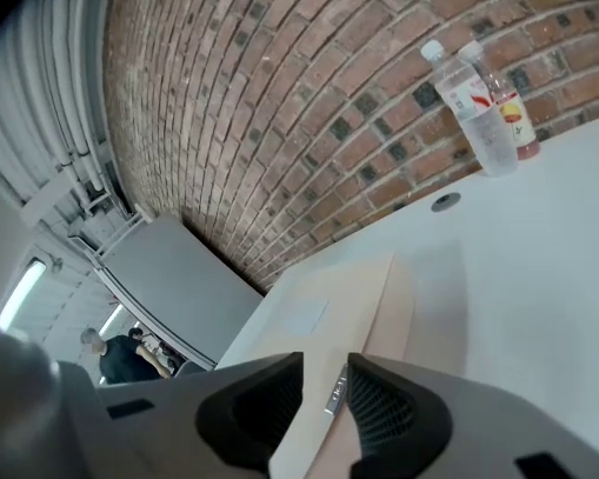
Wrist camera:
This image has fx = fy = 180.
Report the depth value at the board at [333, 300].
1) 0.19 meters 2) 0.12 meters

1) 0.19 meters

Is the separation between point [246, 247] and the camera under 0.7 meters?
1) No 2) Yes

1) No

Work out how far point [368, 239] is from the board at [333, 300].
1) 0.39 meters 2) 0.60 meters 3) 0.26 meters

3) 0.26 meters

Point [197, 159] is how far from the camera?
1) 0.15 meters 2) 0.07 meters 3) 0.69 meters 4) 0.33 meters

3) 0.69 meters

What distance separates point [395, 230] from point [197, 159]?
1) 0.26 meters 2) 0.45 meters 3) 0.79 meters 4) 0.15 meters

3) 0.79 meters

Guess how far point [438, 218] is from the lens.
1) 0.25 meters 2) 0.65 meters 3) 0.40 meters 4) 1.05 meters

1) 0.25 meters

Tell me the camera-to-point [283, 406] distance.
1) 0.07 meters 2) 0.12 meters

1) 0.07 meters

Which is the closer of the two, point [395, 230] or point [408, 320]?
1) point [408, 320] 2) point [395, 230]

1) point [408, 320]

